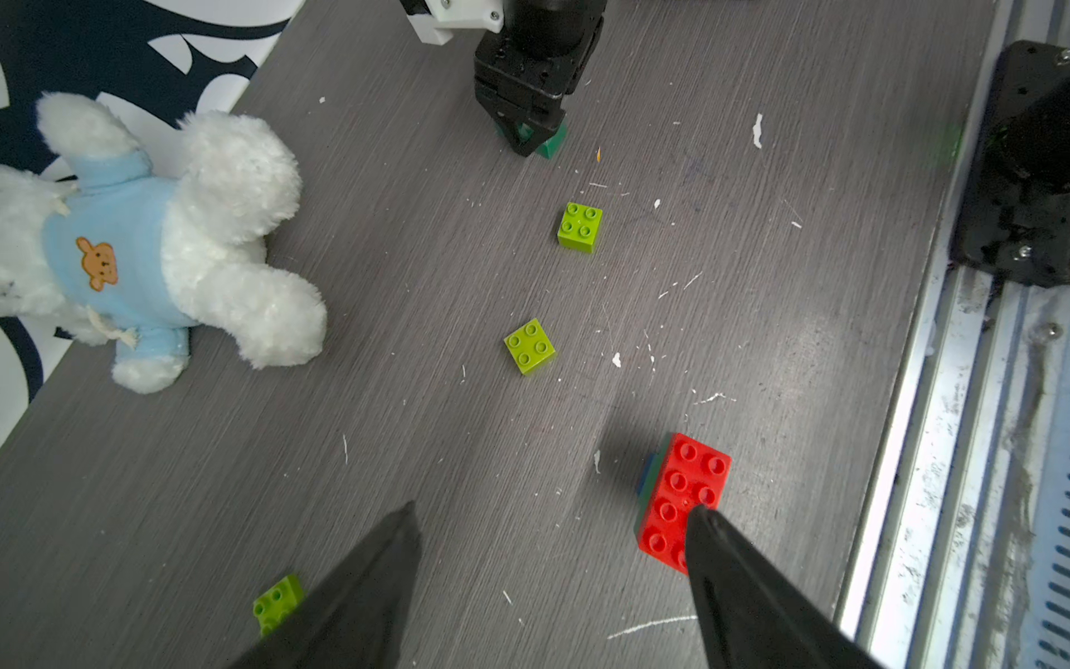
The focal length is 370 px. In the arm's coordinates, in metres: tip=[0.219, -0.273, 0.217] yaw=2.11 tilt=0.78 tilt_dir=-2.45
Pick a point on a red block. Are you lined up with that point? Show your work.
Red block: pixel (692, 475)
Where the gripper would land if lowered straight down: (585, 473)
Offset right in the image ≈ 0.064 m
Offset up in the image ≈ 0.005 m
Image right, in the arm's axes = (cos(yaw), sin(yaw)) = (cos(2.11), sin(2.11)) = (-0.513, 0.858)
Image up, in the arm's axes = (-sin(yaw), cos(yaw)) = (-0.858, -0.513)
Move = offset right · image right + offset up · image up = 0.064 · (-0.513, 0.858) + 0.005 · (-0.858, -0.513) = (-0.037, 0.052) m
Target = tip + move = (0.219, -0.273) + (-0.037, 0.052) = (0.182, -0.221) m
Length of the move = √((-0.037)² + 0.052²) = 0.064 m
Lined up (within 0.02 m)? 0.064 ≥ 0.02, so no
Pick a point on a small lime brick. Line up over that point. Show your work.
Small lime brick: pixel (529, 344)
Where the gripper would land if lowered straight down: (585, 473)
Offset right in the image ≈ -0.039 m
Offset up in the image ≈ 0.092 m
Image right, in the arm's axes = (cos(yaw), sin(yaw)) = (cos(2.11), sin(2.11)) = (-0.513, 0.858)
Image up, in the arm's axes = (-sin(yaw), cos(yaw)) = (-0.858, -0.513)
Move = offset right · image right + offset up · image up = -0.039 · (-0.513, 0.858) + 0.092 · (-0.858, -0.513) = (-0.059, -0.081) m
Target = tip + move = (0.219, -0.273) + (-0.059, -0.081) = (0.160, -0.354) m
Length of the move = √((-0.059)² + (-0.081)²) = 0.100 m
Lined up before moving (within 0.02 m)? 0.100 ≥ 0.02, so no
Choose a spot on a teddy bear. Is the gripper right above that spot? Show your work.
Teddy bear: pixel (131, 254)
Where the gripper would land if lowered straight down: (585, 473)
Offset right in the image ≈ -0.345 m
Offset up in the image ≈ 0.155 m
Image right, in the arm's axes = (cos(yaw), sin(yaw)) = (cos(2.11), sin(2.11)) = (-0.513, 0.858)
Image up, in the arm's axes = (-sin(yaw), cos(yaw)) = (-0.858, -0.513)
Move = offset right · image right + offset up · image up = -0.345 · (-0.513, 0.858) + 0.155 · (-0.858, -0.513) = (0.044, -0.376) m
Target = tip + move = (0.219, -0.273) + (0.044, -0.376) = (0.263, -0.649) m
Length of the move = √(0.044² + (-0.376)²) = 0.379 m
Lined up (within 0.02 m)? 0.379 ≥ 0.02, so no
